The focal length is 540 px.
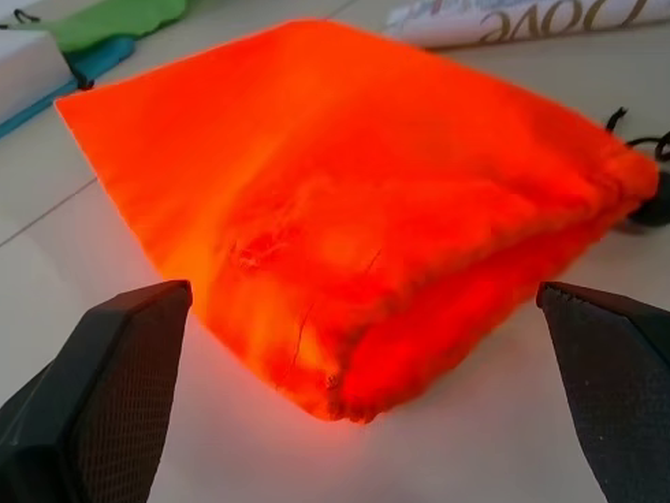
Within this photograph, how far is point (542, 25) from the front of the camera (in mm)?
258

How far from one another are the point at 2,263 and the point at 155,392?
0.183 m

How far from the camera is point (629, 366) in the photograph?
0.075m

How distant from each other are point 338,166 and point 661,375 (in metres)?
0.117

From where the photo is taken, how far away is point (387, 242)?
13.1 cm

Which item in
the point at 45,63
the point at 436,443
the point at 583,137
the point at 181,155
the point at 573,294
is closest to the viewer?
the point at 573,294

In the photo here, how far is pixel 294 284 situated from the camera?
130 millimetres

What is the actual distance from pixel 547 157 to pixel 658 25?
5.90 inches

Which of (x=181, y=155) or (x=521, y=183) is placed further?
(x=181, y=155)

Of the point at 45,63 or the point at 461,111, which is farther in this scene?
the point at 45,63

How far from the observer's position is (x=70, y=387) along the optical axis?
6.2 centimetres

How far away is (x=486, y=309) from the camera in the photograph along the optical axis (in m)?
0.137

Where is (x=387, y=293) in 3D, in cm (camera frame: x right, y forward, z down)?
(1.1, 11.4, 0.9)

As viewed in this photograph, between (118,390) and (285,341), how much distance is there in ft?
0.195

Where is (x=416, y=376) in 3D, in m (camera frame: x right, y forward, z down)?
(0.019, 0.129, 0.030)

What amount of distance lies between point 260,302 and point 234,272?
0.015m

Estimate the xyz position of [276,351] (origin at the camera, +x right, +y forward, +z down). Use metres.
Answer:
(-0.014, 0.125, 0.023)

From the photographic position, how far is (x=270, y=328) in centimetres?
12.8

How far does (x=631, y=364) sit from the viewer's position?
75 millimetres

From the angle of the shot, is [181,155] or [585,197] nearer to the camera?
[585,197]

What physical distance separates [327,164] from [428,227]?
2.05 inches

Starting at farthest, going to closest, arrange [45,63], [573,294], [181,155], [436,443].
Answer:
[45,63] > [181,155] > [436,443] > [573,294]

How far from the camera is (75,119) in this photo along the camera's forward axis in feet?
0.751
